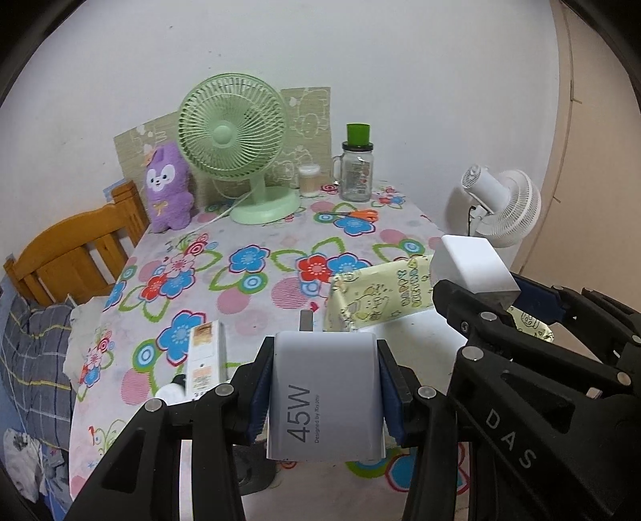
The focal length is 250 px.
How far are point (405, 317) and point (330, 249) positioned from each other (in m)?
0.19

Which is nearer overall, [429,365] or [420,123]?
[429,365]

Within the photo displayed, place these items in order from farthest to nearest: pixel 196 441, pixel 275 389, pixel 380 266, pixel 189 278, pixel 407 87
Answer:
pixel 407 87, pixel 189 278, pixel 380 266, pixel 275 389, pixel 196 441

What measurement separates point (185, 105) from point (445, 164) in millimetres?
760

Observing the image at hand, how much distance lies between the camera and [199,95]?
29.0 cm

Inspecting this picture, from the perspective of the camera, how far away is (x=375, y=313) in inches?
10.83

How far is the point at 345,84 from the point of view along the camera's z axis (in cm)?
48.1

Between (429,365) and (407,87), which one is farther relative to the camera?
(407,87)

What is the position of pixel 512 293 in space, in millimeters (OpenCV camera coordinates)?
(102, 7, 103)

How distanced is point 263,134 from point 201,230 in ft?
0.90

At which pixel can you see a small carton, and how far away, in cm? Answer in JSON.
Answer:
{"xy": [204, 360], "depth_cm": 24.6}

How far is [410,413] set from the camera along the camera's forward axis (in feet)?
0.22

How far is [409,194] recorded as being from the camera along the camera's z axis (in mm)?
740

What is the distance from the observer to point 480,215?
0.65 m

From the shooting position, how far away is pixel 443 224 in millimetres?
852

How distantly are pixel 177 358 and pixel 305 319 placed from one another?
240 mm

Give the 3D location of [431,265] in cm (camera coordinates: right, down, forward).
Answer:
(6.7, -0.9, 14.3)

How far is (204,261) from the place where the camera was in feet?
1.39

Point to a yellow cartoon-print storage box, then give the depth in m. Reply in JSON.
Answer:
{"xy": [381, 296], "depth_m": 0.260}
